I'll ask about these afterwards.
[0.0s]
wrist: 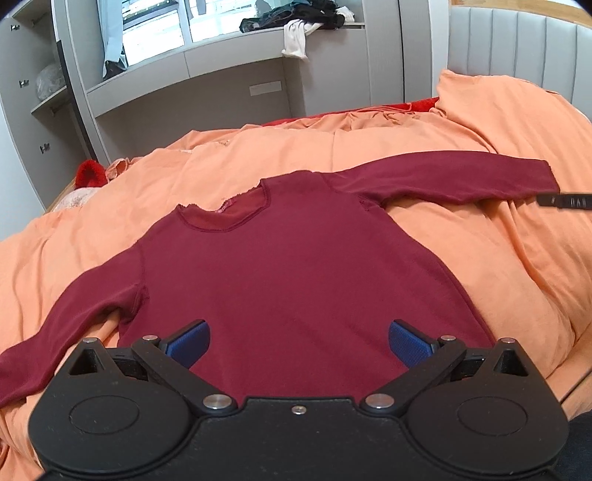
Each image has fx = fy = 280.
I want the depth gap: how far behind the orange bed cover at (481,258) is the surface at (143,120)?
156.0 cm.
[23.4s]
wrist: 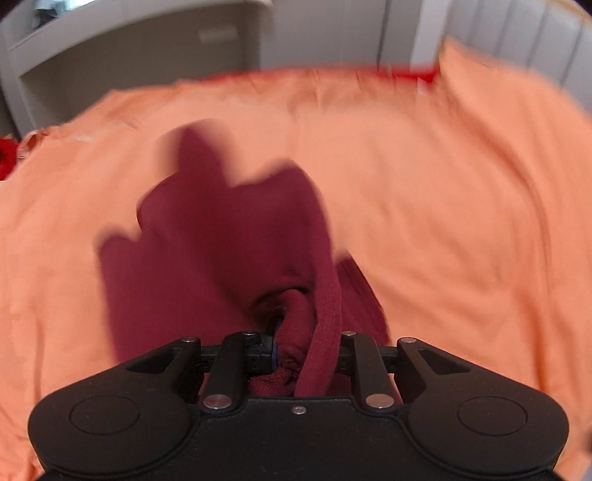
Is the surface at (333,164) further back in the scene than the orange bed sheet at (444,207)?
Yes.
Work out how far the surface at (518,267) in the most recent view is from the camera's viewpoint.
24.1 cm.
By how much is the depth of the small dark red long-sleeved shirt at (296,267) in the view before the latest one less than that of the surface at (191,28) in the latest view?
98.0 cm.
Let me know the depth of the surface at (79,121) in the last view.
59.8 cm.
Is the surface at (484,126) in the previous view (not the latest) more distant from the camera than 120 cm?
No.
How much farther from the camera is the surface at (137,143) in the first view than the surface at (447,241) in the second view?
171.6 cm.
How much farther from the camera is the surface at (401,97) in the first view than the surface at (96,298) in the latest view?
155.7 cm.
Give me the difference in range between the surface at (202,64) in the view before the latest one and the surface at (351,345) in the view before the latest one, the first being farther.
111.8 cm.
